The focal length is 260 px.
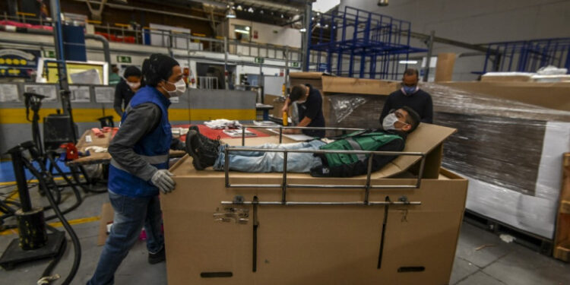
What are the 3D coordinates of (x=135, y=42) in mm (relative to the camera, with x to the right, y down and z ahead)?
(-8025, -5350, 14227)

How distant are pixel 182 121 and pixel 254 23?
12.5 meters

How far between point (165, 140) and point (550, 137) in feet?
12.3

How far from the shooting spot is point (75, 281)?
2.25 metres

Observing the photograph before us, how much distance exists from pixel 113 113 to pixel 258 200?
5.87 metres

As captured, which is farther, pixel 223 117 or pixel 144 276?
pixel 223 117

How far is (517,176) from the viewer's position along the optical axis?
3021 millimetres

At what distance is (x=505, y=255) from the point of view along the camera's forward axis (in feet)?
9.36

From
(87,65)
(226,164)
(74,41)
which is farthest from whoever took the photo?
(87,65)

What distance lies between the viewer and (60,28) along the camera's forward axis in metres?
5.00

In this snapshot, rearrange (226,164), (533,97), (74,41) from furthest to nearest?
(74,41), (533,97), (226,164)

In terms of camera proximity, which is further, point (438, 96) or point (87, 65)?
point (87, 65)

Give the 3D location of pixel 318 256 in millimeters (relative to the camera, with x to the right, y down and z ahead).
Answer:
(246, 831, 1930)

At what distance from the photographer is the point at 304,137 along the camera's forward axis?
3439 millimetres

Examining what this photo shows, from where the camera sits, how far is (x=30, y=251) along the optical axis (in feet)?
8.04

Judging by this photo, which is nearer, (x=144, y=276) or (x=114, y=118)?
(x=144, y=276)

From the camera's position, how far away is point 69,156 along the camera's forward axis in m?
2.74

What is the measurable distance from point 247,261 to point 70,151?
2280mm

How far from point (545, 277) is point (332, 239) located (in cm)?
233

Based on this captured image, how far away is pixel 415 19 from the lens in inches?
444

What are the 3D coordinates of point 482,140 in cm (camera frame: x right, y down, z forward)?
(251, -3, 336)

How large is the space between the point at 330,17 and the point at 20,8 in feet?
54.5

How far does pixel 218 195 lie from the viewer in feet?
5.65
